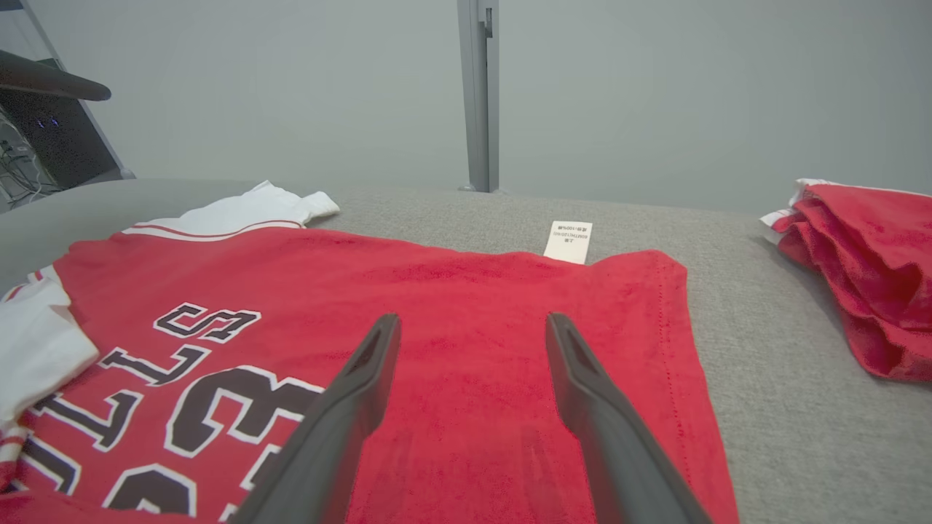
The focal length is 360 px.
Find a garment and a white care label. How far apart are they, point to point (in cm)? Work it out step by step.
Garment: at (224, 317), depth ≈ 19.5 cm
White care label: at (568, 244), depth ≈ 22.3 cm
Offset across the image ≈ 19.9 cm
Depth offset = 22.3 - 19.5 = 2.8 cm
Distance = sqrt(offset across the image^2 + depth offset^2) = sqrt(19.9^2 + 2.8^2) = 20.1 cm
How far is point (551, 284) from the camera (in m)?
0.206
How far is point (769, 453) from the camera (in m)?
0.129
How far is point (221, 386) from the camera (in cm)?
15.6
